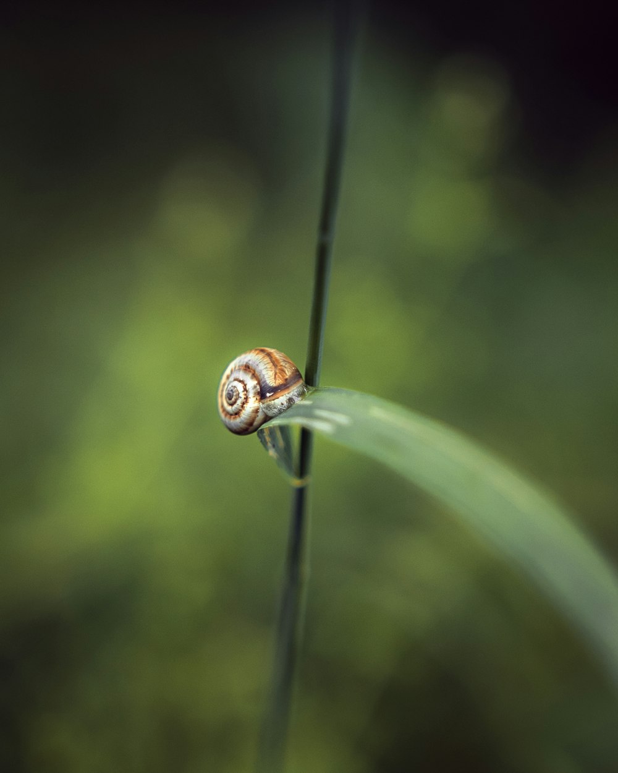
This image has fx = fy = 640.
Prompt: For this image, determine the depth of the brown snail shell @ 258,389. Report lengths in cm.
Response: Roughly 10.1 cm.

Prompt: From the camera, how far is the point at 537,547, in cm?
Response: Close to 5.8 cm.

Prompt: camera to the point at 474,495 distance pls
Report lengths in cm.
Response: It's about 6.0 cm away.

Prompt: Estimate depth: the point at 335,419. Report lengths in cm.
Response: It's roughly 7.0 cm from the lens.

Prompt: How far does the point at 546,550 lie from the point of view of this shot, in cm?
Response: About 5.8 cm.

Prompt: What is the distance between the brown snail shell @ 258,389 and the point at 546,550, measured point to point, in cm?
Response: roughly 5.4 cm

